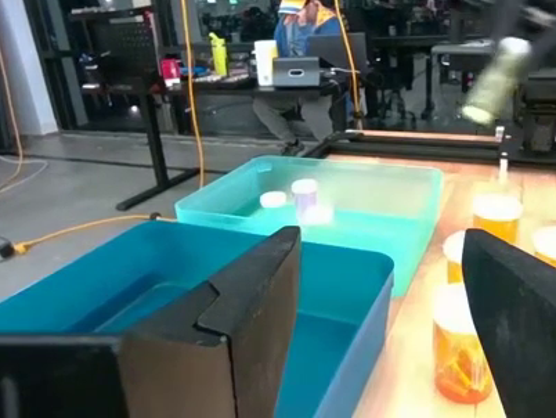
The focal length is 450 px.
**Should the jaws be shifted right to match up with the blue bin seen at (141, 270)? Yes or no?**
No

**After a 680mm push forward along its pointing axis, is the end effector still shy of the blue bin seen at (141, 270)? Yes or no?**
No

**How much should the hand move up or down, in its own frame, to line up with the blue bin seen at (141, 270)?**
Down: 182mm

